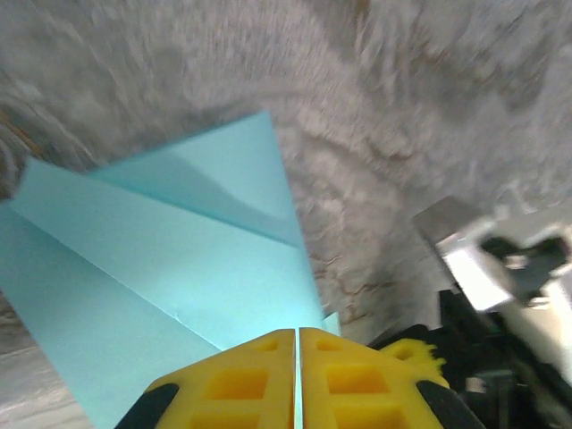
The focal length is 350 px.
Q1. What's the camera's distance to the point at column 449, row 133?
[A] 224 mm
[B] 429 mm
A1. [A]

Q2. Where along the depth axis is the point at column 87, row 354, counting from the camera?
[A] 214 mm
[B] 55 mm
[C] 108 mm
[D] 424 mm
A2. [C]

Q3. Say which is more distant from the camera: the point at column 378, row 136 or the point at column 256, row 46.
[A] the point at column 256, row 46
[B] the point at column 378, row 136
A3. [B]

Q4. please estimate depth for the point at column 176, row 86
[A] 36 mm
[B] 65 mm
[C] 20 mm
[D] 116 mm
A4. [D]

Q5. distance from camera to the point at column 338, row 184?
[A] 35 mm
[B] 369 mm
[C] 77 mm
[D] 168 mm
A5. [D]

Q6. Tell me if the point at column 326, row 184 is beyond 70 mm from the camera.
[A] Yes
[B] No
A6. [A]

